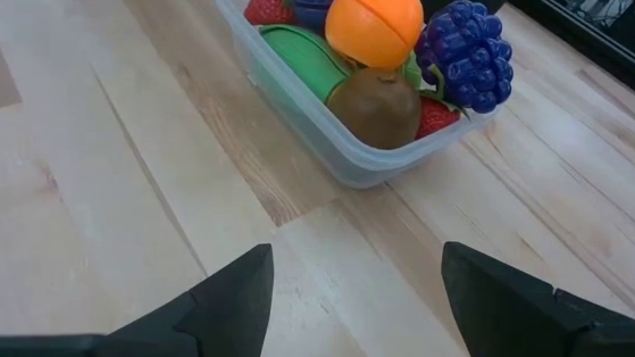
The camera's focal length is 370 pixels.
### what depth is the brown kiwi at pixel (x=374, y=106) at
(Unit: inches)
Relative to the camera, the brown kiwi at pixel (x=374, y=106) sits at a depth of 7.3 in.

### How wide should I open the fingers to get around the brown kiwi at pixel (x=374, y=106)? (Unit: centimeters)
The real-world width of the brown kiwi at pixel (x=374, y=106) is close to 4.7 cm.

